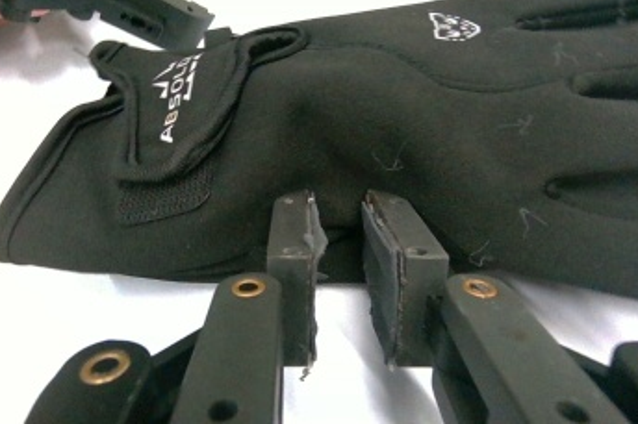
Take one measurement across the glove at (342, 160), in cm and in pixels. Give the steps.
Physical size: about 7.4 cm
Edges: (342, 17), (342, 280)
Size in pixels = 280 - 17 = 263 px
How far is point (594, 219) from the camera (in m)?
0.09
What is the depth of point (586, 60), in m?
0.10
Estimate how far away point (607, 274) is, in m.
0.09
